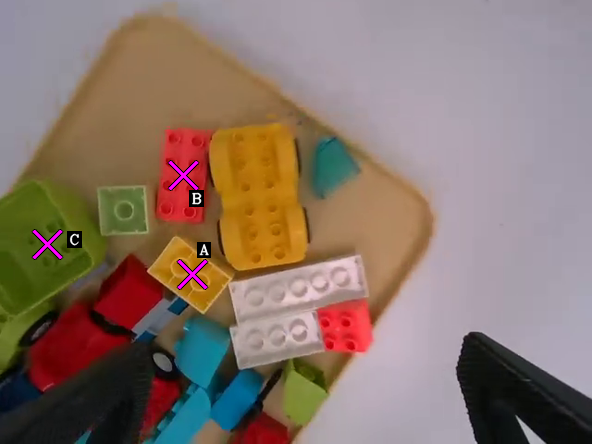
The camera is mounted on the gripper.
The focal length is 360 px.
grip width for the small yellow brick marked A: 5.0 cm
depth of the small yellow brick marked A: 25.3 cm
